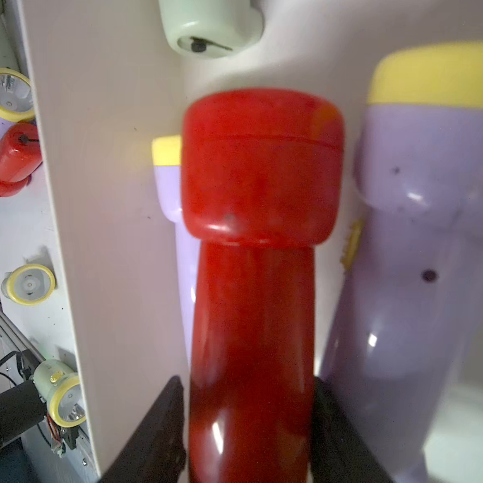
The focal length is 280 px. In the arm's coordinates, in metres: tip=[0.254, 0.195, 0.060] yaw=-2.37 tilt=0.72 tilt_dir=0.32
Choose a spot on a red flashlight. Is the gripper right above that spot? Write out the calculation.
Red flashlight: at (4, 169)
Where the gripper would land: (245, 391)
Error right in the image ≈ -0.329 m
Error up in the image ≈ 0.073 m
Image right, in the arm's axes = (cos(yaw), sin(yaw)) = (cos(-2.37), sin(-2.37)) = (-0.717, -0.697)
Image up, in the arm's axes = (-sin(yaw), cos(yaw)) = (0.697, -0.717)
Move = error right * image right + error up * image up = -0.329 * (-0.717, -0.697) + 0.073 * (0.697, -0.717) = (0.287, 0.177) m
Goal = tip + move = (0.254, 0.195) + (0.287, 0.177) = (0.541, 0.372) m
Distance to move = sqrt(0.287^2 + 0.177^2) = 0.337 m
Lined up (within 0.02 m)? 0.337 >= 0.02, so no
